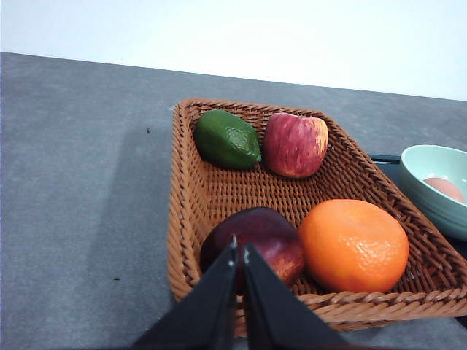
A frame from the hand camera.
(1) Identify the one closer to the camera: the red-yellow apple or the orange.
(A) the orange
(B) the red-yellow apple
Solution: A
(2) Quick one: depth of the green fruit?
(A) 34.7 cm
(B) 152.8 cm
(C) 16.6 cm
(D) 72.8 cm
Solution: A
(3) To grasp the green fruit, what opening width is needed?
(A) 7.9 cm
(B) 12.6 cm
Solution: A
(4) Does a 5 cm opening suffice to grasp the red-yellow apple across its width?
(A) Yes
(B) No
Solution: B
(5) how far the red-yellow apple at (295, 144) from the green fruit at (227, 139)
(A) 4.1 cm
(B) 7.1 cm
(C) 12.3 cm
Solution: B
